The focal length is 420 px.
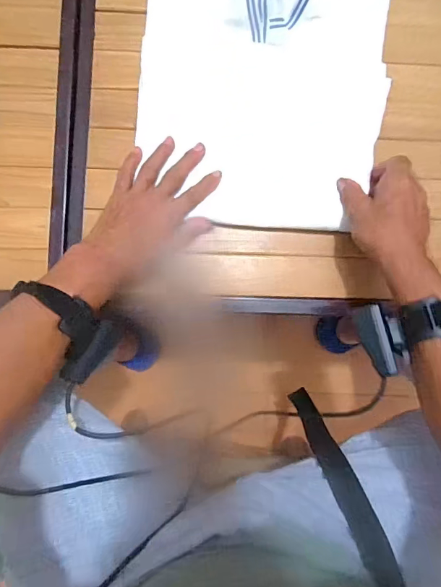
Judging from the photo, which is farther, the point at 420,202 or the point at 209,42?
the point at 209,42

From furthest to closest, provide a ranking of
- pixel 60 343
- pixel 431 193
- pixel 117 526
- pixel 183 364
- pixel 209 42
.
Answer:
1. pixel 183 364
2. pixel 431 193
3. pixel 209 42
4. pixel 117 526
5. pixel 60 343

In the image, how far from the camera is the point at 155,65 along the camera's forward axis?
1.593 feet

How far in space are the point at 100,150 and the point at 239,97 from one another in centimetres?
18.2

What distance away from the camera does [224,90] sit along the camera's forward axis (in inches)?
19.60

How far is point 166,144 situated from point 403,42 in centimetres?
34.3

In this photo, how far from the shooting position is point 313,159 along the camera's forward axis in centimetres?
50.0

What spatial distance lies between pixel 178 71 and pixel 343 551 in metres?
0.557

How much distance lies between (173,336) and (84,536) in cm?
48.7

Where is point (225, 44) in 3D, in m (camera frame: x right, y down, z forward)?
(0.007, -0.301, 0.490)

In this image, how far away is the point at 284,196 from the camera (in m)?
0.502

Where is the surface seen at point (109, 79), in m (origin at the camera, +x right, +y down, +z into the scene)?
(-0.137, -0.266, 0.505)

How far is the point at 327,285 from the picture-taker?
1.670ft

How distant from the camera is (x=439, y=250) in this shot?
572 mm

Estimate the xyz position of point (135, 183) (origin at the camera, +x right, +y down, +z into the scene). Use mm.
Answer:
(-96, -125, 464)

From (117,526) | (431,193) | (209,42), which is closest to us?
(117,526)

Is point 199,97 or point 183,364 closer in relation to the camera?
point 199,97

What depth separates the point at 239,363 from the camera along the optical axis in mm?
884

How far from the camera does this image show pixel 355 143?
0.494 metres

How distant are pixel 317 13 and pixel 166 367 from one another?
665 mm

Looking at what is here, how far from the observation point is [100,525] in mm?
426

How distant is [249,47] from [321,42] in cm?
9.2
